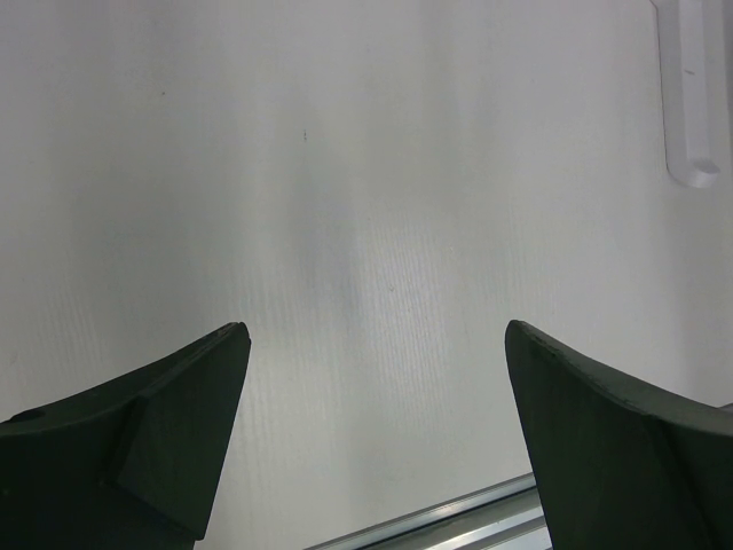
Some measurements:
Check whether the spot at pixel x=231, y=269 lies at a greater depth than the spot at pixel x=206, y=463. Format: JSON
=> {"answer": true}
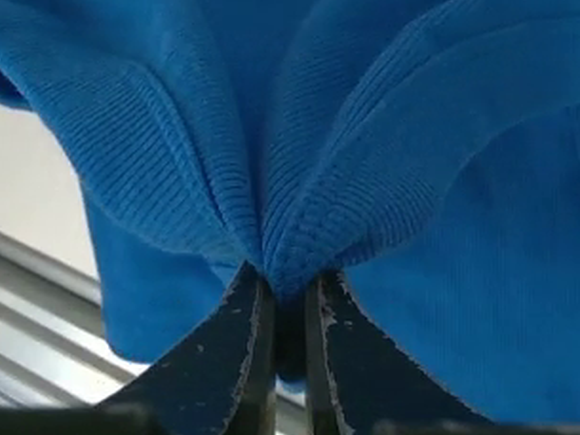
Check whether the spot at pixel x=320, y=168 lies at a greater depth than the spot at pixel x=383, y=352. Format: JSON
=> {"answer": true}
